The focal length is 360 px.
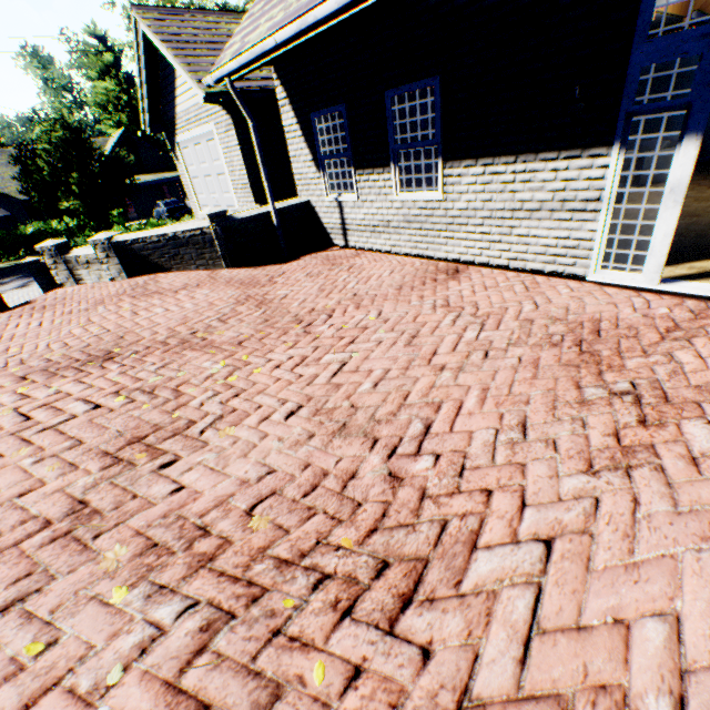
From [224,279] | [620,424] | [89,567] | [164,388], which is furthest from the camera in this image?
[224,279]

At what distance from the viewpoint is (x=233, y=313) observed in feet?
17.2

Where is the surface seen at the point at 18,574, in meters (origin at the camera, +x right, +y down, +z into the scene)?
(-1.97, 1.28, 2.07)

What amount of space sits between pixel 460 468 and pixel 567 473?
65 cm

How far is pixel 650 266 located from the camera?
13.5 feet

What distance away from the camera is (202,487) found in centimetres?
249

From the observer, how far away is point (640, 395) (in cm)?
279

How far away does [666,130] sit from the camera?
1048cm

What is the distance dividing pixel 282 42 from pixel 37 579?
6.30 meters

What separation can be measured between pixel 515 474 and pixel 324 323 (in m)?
2.99

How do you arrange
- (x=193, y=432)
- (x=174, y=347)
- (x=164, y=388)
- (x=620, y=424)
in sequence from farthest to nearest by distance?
(x=174, y=347) > (x=164, y=388) > (x=193, y=432) > (x=620, y=424)

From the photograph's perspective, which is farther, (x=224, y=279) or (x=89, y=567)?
(x=224, y=279)

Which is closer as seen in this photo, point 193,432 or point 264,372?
point 193,432

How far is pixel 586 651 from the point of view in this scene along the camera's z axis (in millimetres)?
1506

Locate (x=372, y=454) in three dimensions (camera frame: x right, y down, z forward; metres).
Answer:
(0.13, 0.73, 2.60)

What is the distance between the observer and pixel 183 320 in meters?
5.18

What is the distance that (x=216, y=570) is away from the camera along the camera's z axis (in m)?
1.98

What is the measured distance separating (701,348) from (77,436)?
5.61 m

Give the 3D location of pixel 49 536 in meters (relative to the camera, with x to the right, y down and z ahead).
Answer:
(-1.95, 1.16, 2.27)

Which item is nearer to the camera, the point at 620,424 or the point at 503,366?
the point at 620,424

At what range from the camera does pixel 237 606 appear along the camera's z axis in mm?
1809

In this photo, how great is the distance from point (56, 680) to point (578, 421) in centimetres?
334

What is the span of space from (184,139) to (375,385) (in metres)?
12.4
